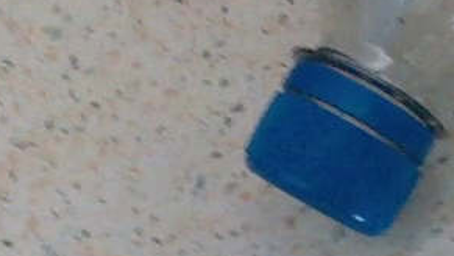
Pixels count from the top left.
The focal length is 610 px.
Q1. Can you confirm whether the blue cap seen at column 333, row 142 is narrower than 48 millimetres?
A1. yes

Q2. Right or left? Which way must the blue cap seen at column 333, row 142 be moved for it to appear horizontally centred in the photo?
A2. left

